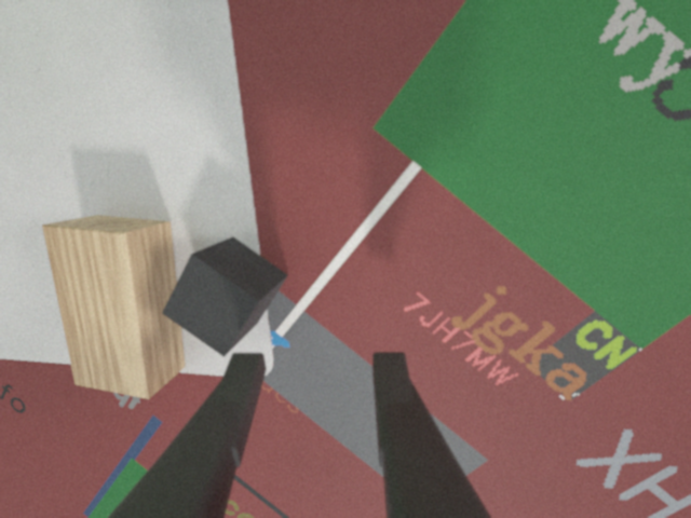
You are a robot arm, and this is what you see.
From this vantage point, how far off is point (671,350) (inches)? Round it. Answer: About 4 inches.
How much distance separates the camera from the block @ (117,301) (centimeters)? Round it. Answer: Roughly 12 centimeters.
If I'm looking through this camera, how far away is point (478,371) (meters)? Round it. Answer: I'd say 0.13 meters.
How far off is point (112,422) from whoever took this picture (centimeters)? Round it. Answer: Around 17 centimeters.
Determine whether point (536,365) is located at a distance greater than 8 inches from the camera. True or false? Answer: False.
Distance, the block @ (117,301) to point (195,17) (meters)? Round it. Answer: About 0.10 meters.
